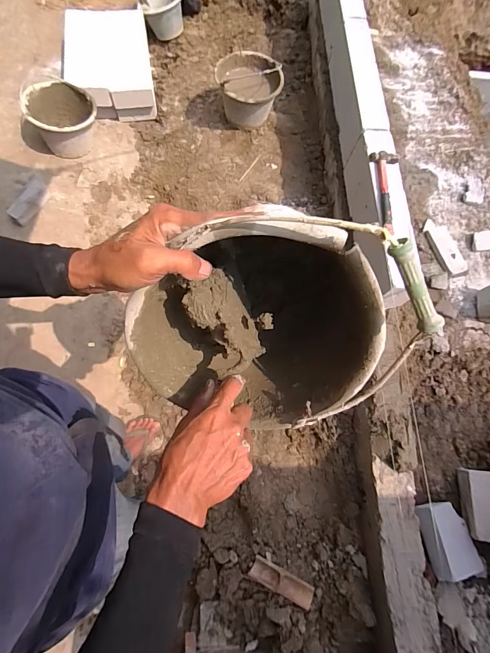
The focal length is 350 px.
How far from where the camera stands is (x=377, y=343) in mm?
337

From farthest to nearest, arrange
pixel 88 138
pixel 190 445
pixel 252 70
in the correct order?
1. pixel 88 138
2. pixel 252 70
3. pixel 190 445

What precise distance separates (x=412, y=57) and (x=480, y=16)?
83.4 centimetres

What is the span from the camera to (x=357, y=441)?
109.4 cm

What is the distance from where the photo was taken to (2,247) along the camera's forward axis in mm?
329

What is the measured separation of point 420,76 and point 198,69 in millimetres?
985

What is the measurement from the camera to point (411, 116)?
1.37 m

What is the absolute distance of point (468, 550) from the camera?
1.03 m

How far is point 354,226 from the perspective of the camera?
10.10 inches

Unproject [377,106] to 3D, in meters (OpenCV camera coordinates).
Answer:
(0.426, -0.713, 1.108)

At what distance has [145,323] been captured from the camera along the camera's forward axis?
1.364 ft

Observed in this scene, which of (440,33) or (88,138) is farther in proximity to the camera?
(440,33)

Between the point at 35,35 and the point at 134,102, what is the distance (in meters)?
0.64

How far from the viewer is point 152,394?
4.296 feet

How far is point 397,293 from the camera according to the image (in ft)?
3.16

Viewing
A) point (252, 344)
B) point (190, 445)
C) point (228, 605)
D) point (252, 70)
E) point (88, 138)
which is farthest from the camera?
point (88, 138)

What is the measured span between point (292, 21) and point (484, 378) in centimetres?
177.8

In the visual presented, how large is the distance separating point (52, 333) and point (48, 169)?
2.304ft

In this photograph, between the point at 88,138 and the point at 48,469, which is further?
the point at 88,138

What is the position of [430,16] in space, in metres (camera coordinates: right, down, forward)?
(0.956, -1.603, 1.751)

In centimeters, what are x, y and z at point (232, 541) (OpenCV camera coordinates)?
(-3.9, 68.1, 114.6)

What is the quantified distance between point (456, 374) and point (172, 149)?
4.720ft

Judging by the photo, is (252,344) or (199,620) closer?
(252,344)
